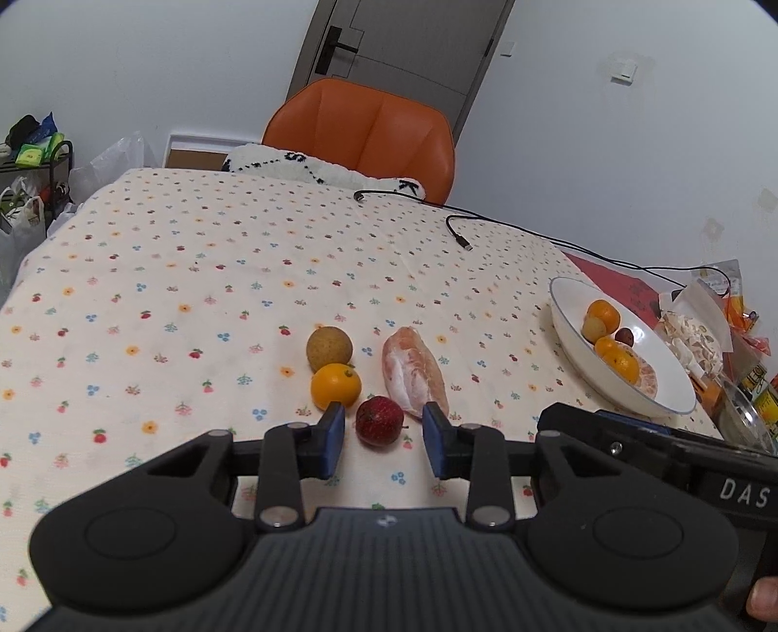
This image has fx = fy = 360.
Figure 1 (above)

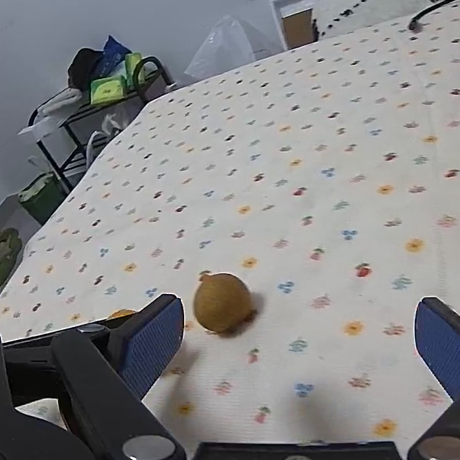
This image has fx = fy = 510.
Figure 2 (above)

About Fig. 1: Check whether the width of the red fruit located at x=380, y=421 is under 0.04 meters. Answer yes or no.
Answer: Yes.
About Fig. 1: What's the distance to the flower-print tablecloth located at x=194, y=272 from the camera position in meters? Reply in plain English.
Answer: That's 0.230 meters.
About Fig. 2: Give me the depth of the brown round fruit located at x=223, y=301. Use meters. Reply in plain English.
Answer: The depth is 0.223 meters.
